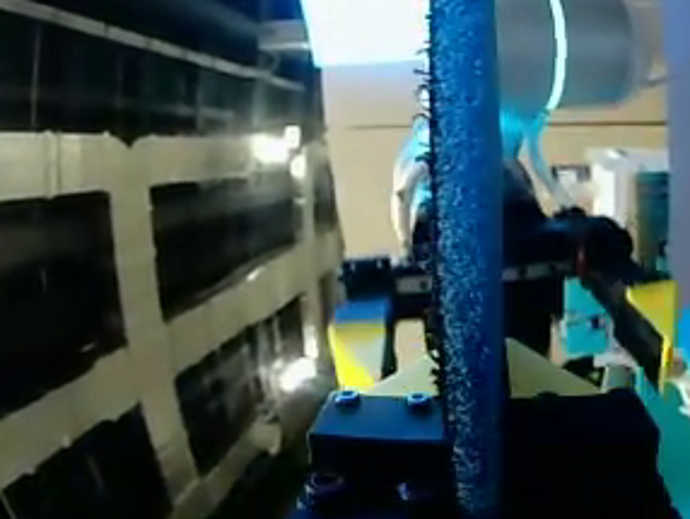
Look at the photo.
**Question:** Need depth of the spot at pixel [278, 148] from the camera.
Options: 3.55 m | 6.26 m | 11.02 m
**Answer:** 6.26 m

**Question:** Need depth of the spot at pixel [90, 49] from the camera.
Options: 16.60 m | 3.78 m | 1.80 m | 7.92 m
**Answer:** 3.78 m

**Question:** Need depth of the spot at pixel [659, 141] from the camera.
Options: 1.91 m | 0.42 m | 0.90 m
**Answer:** 1.91 m

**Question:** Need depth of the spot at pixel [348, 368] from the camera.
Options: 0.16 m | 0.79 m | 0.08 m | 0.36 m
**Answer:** 0.16 m

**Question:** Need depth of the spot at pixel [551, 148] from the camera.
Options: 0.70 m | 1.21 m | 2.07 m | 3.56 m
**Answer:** 2.07 m

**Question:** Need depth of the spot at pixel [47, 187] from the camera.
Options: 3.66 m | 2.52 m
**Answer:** 3.66 m

